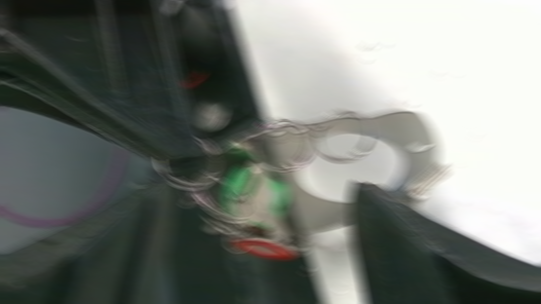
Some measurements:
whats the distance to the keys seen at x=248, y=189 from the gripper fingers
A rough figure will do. 41 mm
